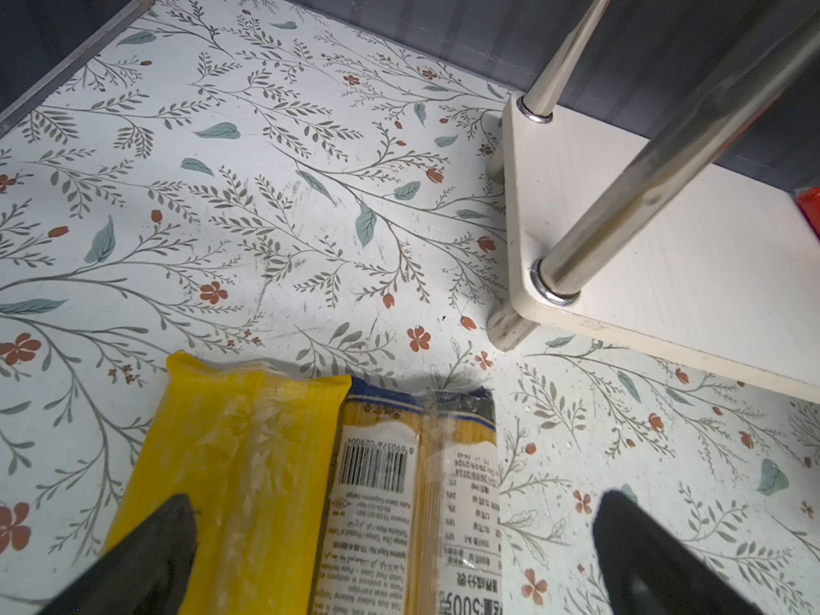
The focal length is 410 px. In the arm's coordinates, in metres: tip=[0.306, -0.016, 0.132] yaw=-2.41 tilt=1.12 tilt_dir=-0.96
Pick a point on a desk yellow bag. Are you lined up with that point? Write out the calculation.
Desk yellow bag: at (239, 442)
Spot straight below the gripper: (330, 559)
Offset right in the picture ≈ -0.045 m
Offset up in the picture ≈ 0.039 m
Picture right, in the arm's axes = (cos(yaw), sin(yaw)) = (cos(-2.41), sin(-2.41)) = (-0.744, -0.668)
Picture up, in the arm's axes = (-sin(yaw), cos(yaw)) = (0.668, -0.744)
Move = offset right × picture right + offset up × picture up = -0.045 × (-0.744, -0.668) + 0.039 × (0.668, -0.744) = (0.060, 0.001) m
New position = tip + move = (0.306, -0.016) + (0.060, 0.001) = (0.366, -0.015) m
Length of the move = √(0.060² + 0.001²) = 0.060 m
Lined up (within 0.02 m)? 0.060 ≥ 0.02, so no
